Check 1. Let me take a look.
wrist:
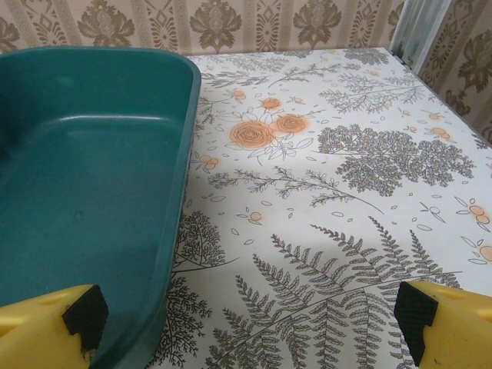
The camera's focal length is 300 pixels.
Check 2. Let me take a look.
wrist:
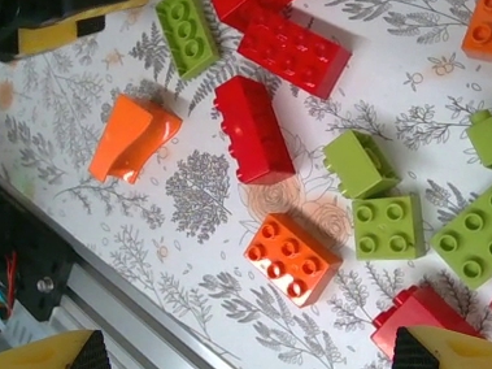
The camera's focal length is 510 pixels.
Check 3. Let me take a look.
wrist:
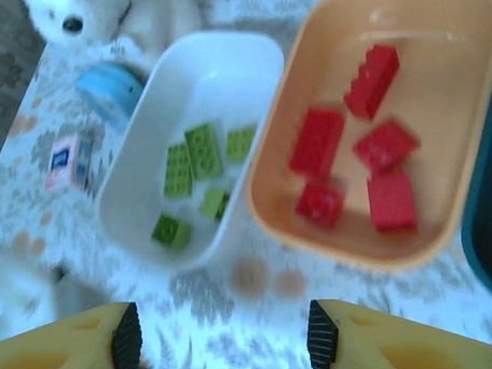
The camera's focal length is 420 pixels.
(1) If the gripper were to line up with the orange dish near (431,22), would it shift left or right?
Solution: right
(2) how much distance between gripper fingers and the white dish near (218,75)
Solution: 431 mm
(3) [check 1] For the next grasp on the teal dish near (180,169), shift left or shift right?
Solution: left
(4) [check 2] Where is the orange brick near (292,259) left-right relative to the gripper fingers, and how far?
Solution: right by 27 mm
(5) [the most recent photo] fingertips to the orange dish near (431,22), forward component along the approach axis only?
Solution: 322 mm
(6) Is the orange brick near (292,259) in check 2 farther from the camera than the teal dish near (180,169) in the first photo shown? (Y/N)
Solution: Y
